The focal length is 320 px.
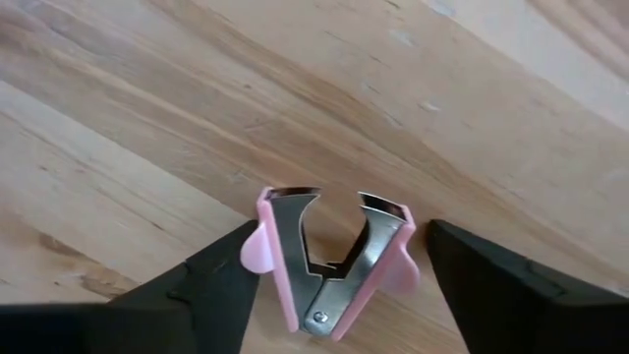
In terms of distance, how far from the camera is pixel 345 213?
0.109m

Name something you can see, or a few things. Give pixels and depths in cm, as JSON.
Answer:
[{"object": "pink stapler remover", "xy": [333, 269], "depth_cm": 9.6}, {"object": "wing", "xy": [254, 250], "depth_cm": 8.9}]

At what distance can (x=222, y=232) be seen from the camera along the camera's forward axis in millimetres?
113

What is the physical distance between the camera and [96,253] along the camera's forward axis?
0.388ft

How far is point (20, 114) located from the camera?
0.110m

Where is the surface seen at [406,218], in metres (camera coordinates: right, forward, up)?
(0.023, 0.086, -0.011)

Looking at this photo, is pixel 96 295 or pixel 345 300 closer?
pixel 345 300

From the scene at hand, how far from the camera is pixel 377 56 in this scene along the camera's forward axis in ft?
0.323

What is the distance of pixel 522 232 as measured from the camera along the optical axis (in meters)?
0.106

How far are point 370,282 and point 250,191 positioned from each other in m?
0.050

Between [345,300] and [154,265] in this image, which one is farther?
[154,265]

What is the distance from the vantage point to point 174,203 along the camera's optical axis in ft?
0.368

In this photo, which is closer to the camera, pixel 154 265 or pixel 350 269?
pixel 350 269

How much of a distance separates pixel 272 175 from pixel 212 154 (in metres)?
0.022

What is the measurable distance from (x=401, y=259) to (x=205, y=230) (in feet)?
0.224

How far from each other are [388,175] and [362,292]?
38 mm

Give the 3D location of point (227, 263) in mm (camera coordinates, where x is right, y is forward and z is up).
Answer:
(-22, 74, -20)

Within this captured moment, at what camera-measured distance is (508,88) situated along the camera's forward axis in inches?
3.84
